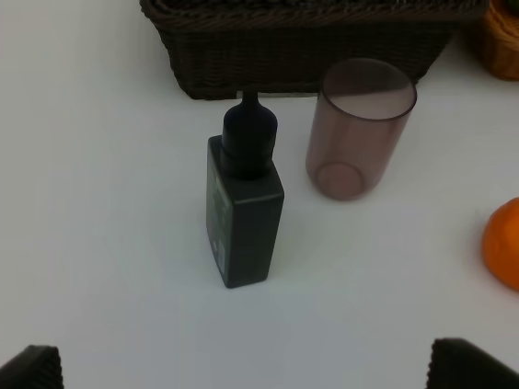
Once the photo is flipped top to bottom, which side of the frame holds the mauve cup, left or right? right
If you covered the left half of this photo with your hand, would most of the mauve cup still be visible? yes
